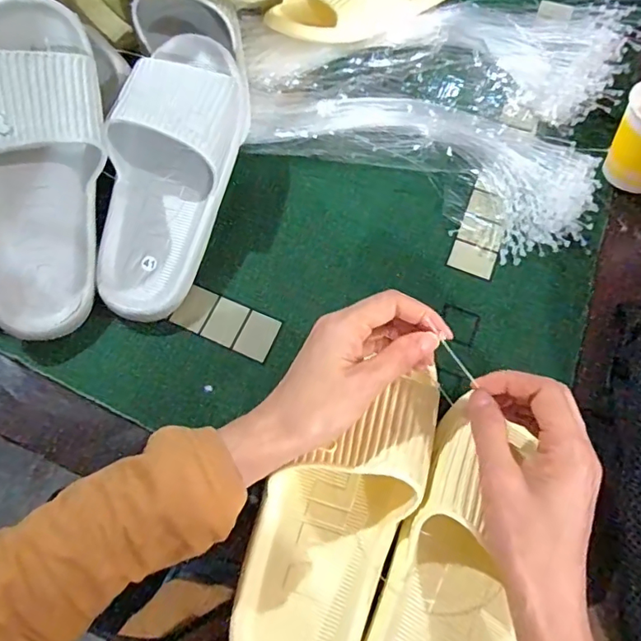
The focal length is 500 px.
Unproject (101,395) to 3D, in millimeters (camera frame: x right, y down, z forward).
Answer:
(-183, 60, 416)

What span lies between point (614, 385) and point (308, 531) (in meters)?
0.267

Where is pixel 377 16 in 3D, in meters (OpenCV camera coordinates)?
(0.062, -0.335, 0.523)

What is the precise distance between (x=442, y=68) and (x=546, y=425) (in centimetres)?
37.0

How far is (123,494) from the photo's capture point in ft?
0.975

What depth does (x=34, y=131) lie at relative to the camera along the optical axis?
34.8cm

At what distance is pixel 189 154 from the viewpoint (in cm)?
41.4

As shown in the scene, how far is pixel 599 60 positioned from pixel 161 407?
54.0 centimetres

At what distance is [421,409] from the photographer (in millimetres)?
364

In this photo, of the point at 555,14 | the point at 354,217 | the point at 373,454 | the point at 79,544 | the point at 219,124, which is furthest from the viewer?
the point at 555,14

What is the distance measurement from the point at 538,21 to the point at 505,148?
183 mm

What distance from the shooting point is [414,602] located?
355 mm

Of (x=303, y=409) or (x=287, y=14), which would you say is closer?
(x=303, y=409)

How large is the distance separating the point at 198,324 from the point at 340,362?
0.543ft

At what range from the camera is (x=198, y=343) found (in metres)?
0.426

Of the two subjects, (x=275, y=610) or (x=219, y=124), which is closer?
(x=275, y=610)

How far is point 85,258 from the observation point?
411 mm

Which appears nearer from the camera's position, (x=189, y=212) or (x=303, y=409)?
(x=303, y=409)

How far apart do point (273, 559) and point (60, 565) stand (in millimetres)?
137

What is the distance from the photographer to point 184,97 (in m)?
0.395

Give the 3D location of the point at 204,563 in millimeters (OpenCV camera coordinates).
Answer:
(-110, 224, 488)

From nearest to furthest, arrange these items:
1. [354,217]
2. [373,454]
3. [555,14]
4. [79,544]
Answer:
[79,544] → [373,454] → [354,217] → [555,14]

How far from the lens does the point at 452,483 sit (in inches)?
13.44
